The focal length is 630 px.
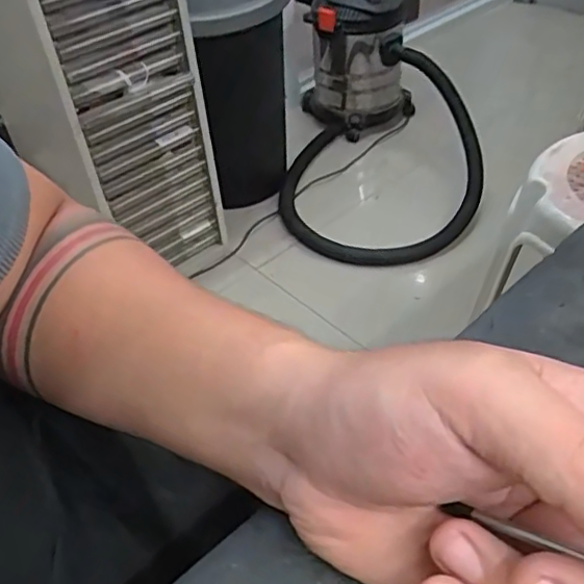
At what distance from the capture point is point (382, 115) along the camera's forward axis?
185.5cm

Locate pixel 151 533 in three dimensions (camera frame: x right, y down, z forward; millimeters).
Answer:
(-90, 155, 403)

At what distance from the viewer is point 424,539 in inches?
7.90

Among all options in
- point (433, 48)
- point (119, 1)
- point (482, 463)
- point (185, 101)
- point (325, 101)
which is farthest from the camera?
point (433, 48)

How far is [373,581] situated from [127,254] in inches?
8.51

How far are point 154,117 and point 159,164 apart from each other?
0.322ft

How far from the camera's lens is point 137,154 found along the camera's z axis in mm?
1295

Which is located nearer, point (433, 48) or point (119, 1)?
point (119, 1)

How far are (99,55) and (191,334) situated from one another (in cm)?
100.8

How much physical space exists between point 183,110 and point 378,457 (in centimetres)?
119.5

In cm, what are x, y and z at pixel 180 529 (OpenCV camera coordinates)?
(-7.1, 15.2, 40.1)

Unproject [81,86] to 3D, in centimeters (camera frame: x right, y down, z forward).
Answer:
(-37.3, -36.3, 112.5)

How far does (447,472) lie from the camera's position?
0.172 m

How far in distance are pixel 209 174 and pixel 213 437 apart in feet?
3.908

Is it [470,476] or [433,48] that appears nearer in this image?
[470,476]

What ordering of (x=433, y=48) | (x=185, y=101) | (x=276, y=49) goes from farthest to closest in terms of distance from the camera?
(x=433, y=48) → (x=276, y=49) → (x=185, y=101)

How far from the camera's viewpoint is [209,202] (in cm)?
143.9

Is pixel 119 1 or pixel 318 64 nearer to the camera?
pixel 119 1

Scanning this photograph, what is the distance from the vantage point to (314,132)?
197.4 cm

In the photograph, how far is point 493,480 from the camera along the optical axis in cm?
17.5

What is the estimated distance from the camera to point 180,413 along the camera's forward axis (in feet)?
0.865

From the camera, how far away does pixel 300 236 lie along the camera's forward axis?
1602 millimetres

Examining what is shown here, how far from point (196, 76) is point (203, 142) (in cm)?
13.9
